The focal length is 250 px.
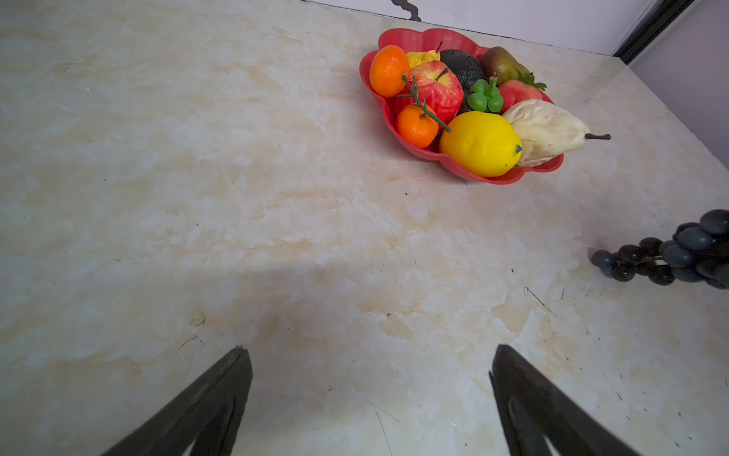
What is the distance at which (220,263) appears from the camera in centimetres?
20.2

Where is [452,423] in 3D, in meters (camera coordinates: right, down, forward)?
(0.061, 0.139, 0.185)

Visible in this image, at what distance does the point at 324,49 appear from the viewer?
365mm

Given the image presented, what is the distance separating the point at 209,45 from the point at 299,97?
5.20 inches

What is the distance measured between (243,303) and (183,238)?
7.2 cm

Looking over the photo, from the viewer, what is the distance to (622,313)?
261 mm

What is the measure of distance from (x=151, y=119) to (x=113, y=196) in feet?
0.278

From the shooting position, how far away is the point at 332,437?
0.167 meters

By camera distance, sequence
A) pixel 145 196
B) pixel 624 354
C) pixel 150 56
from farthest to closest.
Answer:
pixel 150 56, pixel 624 354, pixel 145 196

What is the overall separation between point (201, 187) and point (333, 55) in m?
0.255

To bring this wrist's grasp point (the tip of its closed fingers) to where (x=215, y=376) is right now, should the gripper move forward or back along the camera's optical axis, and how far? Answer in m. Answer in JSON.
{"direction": "back", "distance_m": 0.018}

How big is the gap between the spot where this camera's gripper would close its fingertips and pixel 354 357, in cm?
10.8

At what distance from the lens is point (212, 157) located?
24.5 centimetres

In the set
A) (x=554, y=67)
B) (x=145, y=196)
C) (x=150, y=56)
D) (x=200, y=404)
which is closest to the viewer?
(x=200, y=404)

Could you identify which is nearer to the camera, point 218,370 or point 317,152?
point 218,370

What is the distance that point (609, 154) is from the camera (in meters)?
0.397

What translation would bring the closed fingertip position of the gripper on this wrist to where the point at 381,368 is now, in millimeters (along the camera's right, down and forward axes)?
(10, 55, 97)

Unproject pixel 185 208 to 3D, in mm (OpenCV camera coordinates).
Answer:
(-155, -9, 217)

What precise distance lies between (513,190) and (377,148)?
0.173m

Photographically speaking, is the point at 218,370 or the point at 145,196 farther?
the point at 145,196

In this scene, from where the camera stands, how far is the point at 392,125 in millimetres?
251

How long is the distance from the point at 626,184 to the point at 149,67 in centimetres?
63.2

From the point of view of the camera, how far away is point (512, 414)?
8.4 cm

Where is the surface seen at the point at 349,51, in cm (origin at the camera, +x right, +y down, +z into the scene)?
(-2.6, -23.1, 37.7)

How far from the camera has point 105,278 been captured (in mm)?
181

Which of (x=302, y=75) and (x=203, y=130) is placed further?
(x=302, y=75)

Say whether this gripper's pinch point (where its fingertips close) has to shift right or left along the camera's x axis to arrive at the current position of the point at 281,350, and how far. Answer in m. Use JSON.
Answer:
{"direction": "left", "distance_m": 0.062}
